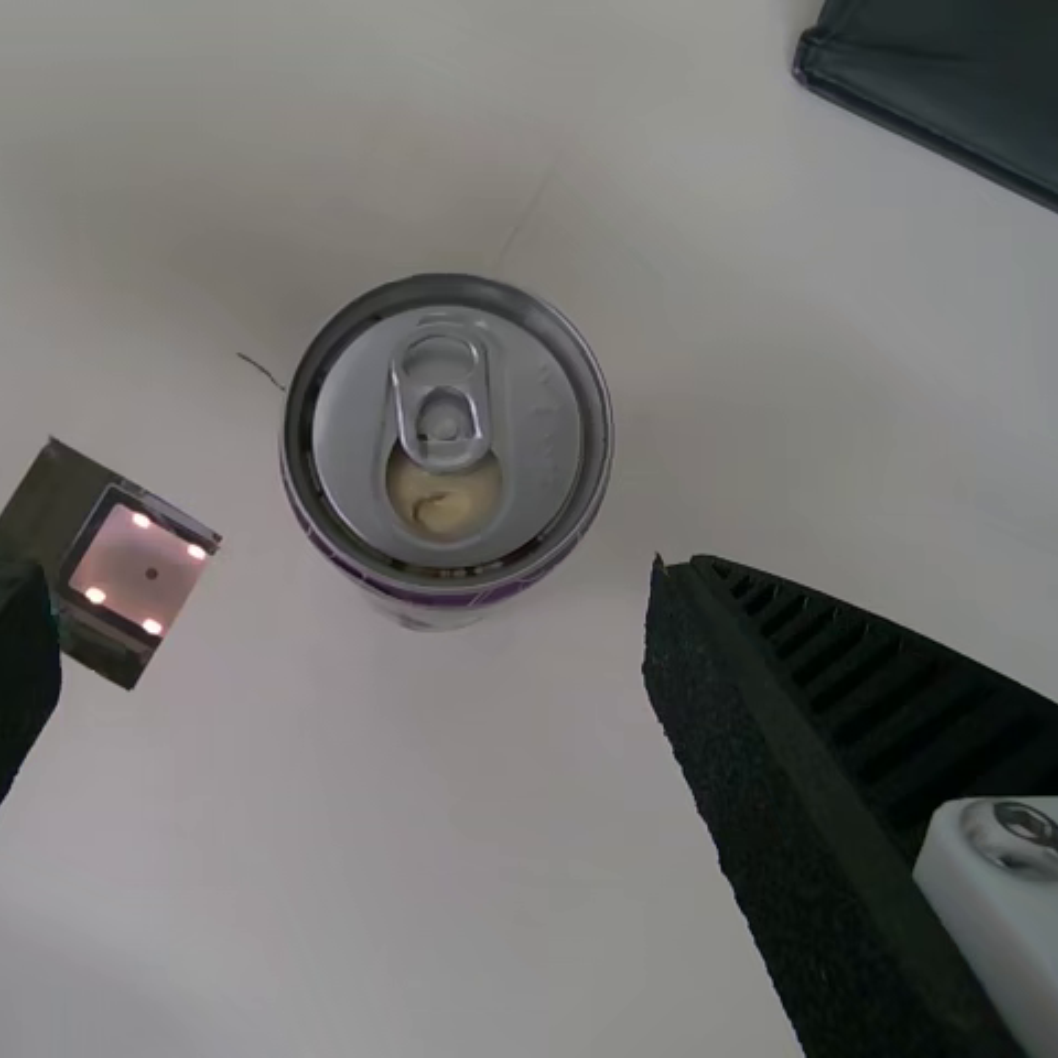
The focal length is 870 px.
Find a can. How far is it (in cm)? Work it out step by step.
Pixel: (448, 413)
Opposite edges: (327, 559), (566, 320)
Size in pixels = √((566 − 327)² + (559 − 320)²) = 338 px
Actual size ≈ 5.6 cm
Depth = focal length × actual size / size in pixels = 870 × 5.6 / 338 = 14.4 cm
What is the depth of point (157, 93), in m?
0.312
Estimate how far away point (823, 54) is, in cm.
30.1
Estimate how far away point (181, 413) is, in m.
0.296
